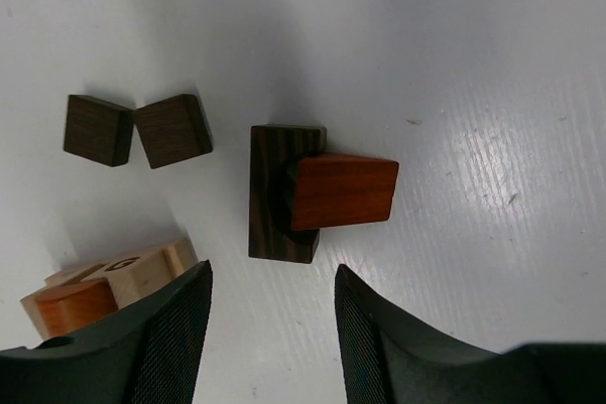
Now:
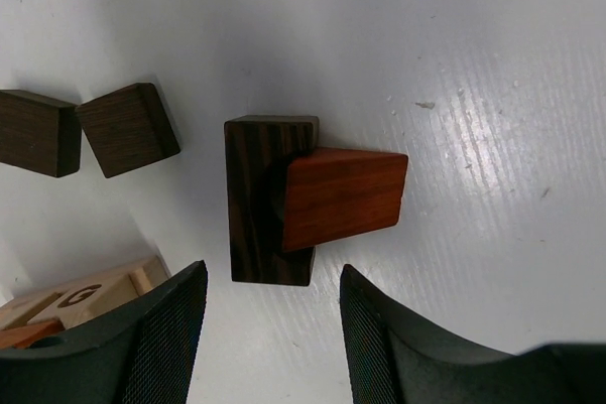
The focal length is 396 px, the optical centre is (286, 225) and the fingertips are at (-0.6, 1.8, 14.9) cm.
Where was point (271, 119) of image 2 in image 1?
[288, 126]
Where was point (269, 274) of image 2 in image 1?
[279, 251]
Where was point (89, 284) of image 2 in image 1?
[129, 257]
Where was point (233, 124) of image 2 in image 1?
[257, 128]
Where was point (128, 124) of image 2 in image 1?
[173, 126]
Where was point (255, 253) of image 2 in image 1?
[269, 233]
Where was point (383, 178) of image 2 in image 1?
[377, 179]
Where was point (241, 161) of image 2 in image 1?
[262, 157]
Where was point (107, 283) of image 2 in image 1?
[145, 255]
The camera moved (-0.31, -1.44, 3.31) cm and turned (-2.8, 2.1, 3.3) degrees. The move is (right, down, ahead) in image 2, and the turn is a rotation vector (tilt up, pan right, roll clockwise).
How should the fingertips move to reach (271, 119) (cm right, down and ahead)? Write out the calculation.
Match in image 1: (288, 126)
Lens distortion: small
Corrected for the turn = (288, 126) rotated by (2.8, -2.1, -3.3) degrees = (267, 106)
Parallax in y = 106 - 119 = -13 px
Pixels from centre = 106 - 225 = -119 px
Depth = (focal length * move down - pixels from centre * move ahead) / parallax = (396 * (-1.44) - (-119) * 3.31) / (-13) = (-570.24 - (-393.89)) / (-13) = -176.35 / (-13) = 13.6 cm
Right of the camera = (x - centre x) * depth / focal length = (271 - 286) * 13.6 / 396 = -0.5 cm
Down from the camera = (y - centre y) * depth / focal length = (119 - 225) * 13.6 / 396 = -3.6 cm
From the fingertips = (right, down, depth) - fingertips = (-0.5, -3.6, 13.6) - (-0.6, 1.8, 14.9) = (0.1, -5.4, -1.3) cm
Would the fingertips close on that exact spot? no
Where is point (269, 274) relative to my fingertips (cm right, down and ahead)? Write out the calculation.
Match in image 1: (279, 251)
Lens distortion: small
Corrected for the turn = (279, 251) rotated by (2.8, -2.1, -3.3) degrees = (265, 232)
Parallax in y = 232 - 274 = -42 px
Pixels from centre = 232 - 225 = 7 px
Depth = (focal length * move down - pixels from centre * move ahead) / parallax = (396 * (-1.44) - 7 * 3.31) / (-42) = (-570.24 - 23.17) / (-42) = -593.41 / (-42) = 14.1 cm
Right of the camera = (x - centre x) * depth / focal length = (269 - 286) * 14.1 / 396 = -0.6 cm
Down from the camera = (y - centre y) * depth / focal length = (274 - 225) * 14.1 / 396 = 1.7 cm
From the fingertips = (right, down, depth) - fingertips = (-0.6, 1.7, 14.1) - (-0.6, 1.8, 14.9) = (0.0, -0.1, -0.8) cm
Would the fingertips close on that exact spot? yes
